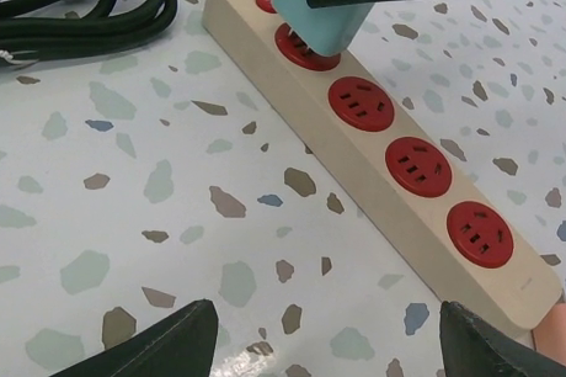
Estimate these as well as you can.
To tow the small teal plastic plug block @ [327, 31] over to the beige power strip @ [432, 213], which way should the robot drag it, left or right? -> Right
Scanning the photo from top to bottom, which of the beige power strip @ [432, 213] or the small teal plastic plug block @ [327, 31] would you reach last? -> The beige power strip
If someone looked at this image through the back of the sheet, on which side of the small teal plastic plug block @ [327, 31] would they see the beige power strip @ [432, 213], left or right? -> Left
